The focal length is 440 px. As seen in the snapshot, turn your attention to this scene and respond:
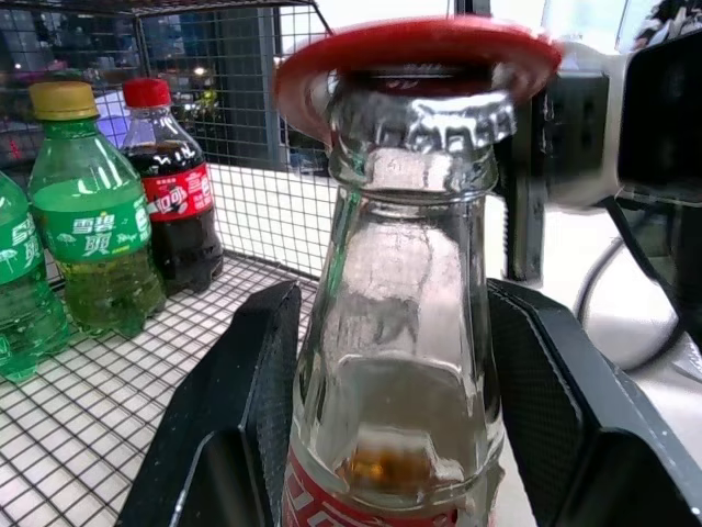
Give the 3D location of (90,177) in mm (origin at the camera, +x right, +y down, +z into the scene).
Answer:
(-153, -50, 250)

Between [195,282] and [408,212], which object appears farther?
[195,282]

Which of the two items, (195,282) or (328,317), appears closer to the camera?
(328,317)

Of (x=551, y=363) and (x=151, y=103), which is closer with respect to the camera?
(x=551, y=363)

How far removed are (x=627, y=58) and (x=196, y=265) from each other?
0.295 metres

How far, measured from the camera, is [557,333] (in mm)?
72

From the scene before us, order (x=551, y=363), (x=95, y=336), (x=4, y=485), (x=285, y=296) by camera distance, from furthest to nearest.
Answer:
(x=95, y=336) → (x=4, y=485) → (x=285, y=296) → (x=551, y=363)

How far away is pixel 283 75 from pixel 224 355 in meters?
0.045

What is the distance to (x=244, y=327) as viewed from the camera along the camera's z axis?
79mm

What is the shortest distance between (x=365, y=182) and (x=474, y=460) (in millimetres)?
59

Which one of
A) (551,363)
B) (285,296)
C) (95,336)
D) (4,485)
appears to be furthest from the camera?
(95,336)

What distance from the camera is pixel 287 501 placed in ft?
0.319

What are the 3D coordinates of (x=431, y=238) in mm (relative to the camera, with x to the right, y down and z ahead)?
(14, -4, 79)

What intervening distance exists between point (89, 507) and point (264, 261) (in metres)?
0.230

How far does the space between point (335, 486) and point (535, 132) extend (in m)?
0.119

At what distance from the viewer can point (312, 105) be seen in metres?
0.074

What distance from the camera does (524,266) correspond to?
0.150 m

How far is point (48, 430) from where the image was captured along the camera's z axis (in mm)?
218

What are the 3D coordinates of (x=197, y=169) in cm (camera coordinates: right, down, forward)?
(-11.1, -6.7, 31.0)

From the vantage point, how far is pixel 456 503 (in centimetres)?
8.7

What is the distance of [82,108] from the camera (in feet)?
0.792

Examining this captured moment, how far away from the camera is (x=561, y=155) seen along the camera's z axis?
13.7 cm

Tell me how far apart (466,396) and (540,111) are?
0.099 m
